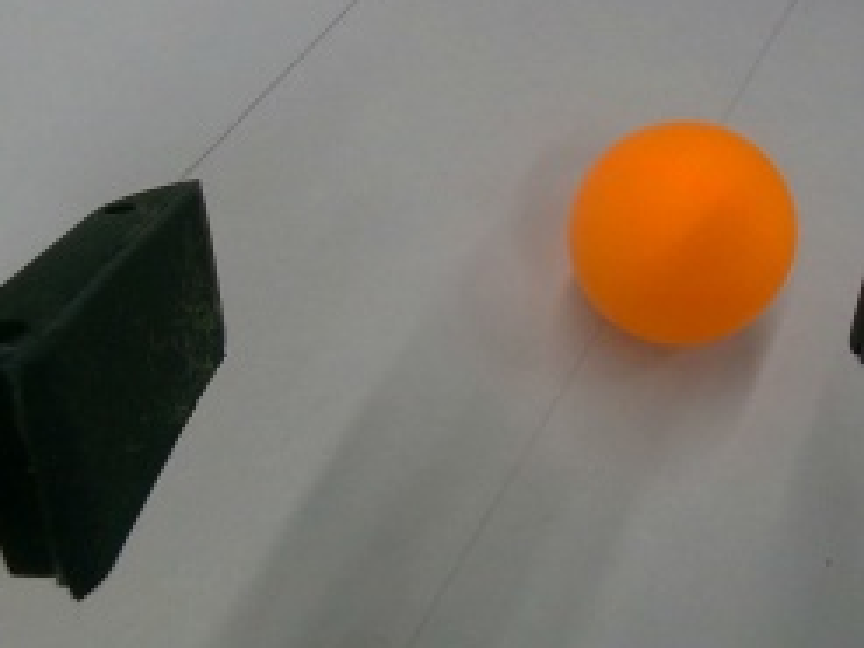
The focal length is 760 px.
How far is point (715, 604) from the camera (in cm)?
13.1
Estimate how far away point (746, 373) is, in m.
0.150
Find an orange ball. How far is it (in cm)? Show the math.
Pixel: (683, 225)
Opposite edges: (571, 234), (795, 234)
Apparent size = 795 - 571 = 224 px
Real size: about 3.8 cm
Depth = focal length * real size / apparent size = 760 * 3.8 / 224 = 12.9 cm
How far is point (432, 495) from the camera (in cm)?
13.6
